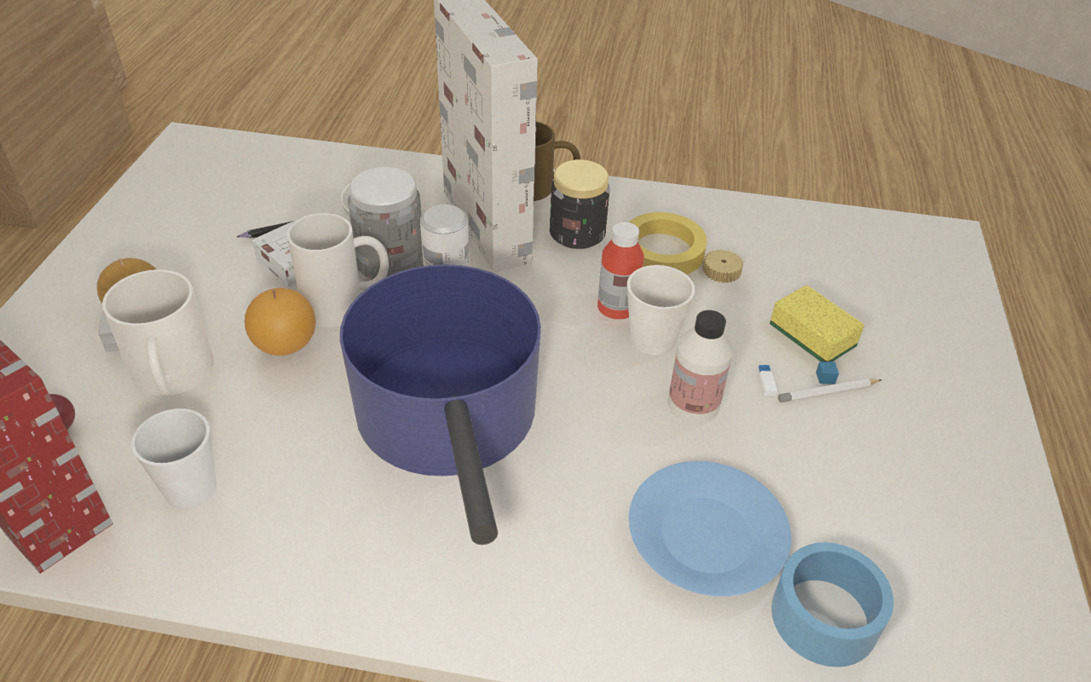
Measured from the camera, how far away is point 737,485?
3.002 feet

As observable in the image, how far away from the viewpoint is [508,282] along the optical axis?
3.196ft

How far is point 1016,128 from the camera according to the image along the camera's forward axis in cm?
284.6

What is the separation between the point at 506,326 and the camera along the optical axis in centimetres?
101.6

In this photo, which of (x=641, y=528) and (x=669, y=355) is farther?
(x=669, y=355)

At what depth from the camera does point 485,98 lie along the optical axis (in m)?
1.017

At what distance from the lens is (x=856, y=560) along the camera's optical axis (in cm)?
81.8

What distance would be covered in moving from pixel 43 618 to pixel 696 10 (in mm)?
2863

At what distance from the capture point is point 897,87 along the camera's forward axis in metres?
3.014

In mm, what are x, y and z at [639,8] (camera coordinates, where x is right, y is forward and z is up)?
(346, 3390, 1221)

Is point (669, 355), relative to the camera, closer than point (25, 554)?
No

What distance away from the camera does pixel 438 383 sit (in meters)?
1.018

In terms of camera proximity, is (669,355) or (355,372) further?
(669,355)

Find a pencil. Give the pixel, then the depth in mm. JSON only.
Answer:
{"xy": [826, 390], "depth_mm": 1023}

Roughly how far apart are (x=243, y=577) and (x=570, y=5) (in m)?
2.960

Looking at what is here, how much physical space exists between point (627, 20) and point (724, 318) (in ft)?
8.687

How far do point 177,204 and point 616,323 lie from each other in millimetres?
625

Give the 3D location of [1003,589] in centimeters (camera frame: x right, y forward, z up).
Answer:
(42.5, 85.5, -23.0)
